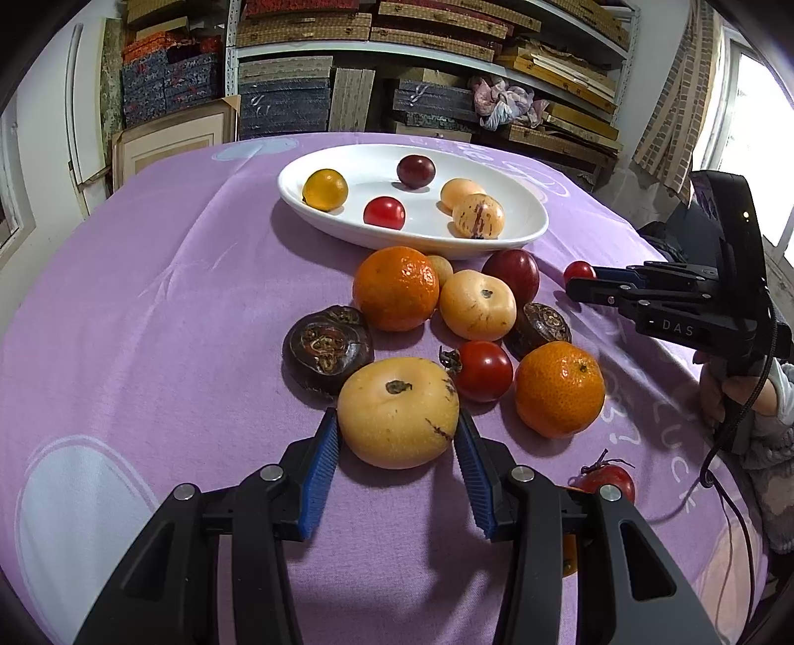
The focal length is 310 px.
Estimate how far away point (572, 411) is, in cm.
11.4
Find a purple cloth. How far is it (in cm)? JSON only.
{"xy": [142, 379], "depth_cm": 12.6}
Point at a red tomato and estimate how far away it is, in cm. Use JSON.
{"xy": [481, 368], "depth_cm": 13.2}
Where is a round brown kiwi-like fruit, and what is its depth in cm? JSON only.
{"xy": [539, 325], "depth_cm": 16.1}
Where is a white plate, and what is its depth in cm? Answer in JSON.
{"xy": [367, 166], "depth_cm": 32.2}
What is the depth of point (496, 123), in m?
1.007
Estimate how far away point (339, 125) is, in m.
1.064
